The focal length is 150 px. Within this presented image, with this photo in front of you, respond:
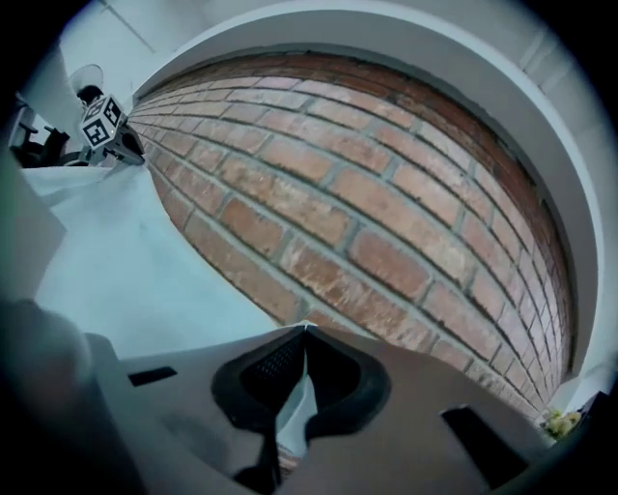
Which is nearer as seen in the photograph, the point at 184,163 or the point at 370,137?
the point at 370,137

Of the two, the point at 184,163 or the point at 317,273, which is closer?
the point at 317,273

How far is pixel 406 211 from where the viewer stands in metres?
0.160

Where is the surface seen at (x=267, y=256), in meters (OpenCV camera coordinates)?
(-0.052, 0.004, 0.183)

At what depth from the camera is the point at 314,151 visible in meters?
0.183

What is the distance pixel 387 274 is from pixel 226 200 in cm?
24.6

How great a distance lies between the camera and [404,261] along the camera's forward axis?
15.8 centimetres

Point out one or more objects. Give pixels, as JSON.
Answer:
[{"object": "tablecloth", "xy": [125, 271]}]

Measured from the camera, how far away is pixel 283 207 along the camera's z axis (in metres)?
0.184

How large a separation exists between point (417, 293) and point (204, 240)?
12.21 inches

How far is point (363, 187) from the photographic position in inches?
6.69

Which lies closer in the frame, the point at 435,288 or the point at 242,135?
the point at 435,288

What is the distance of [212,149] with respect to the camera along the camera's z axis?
0.699 feet

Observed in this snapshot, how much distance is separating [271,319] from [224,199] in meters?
0.188

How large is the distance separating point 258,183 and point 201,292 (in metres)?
0.178

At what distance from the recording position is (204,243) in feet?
0.659

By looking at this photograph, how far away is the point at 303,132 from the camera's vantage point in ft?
0.614

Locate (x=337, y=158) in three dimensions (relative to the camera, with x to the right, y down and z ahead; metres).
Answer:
(0.040, -0.131, 0.177)
